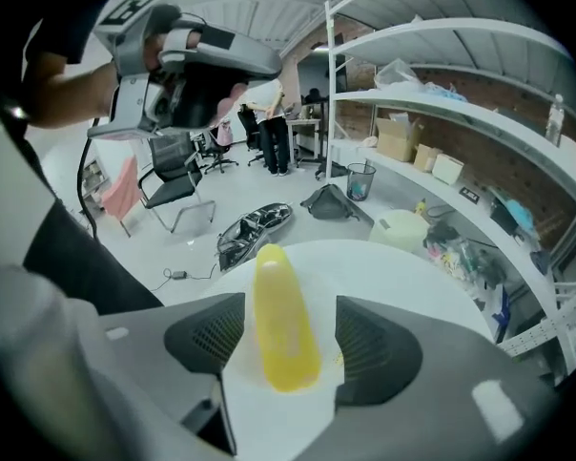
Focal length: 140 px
How far away does the bin at x=360, y=179 sit from the point where this was shot? It may not be in the frame, in which case answer "NOT_FOUND".
Answer:
I'd estimate 100 cm.
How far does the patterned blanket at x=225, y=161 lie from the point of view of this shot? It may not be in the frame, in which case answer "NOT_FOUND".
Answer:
NOT_FOUND
The point at x=319, y=121 from the point at x=325, y=165, distance?
Answer:
Roughly 86 cm in a straight line.
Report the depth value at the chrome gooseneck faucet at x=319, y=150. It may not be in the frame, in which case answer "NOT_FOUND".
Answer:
NOT_FOUND
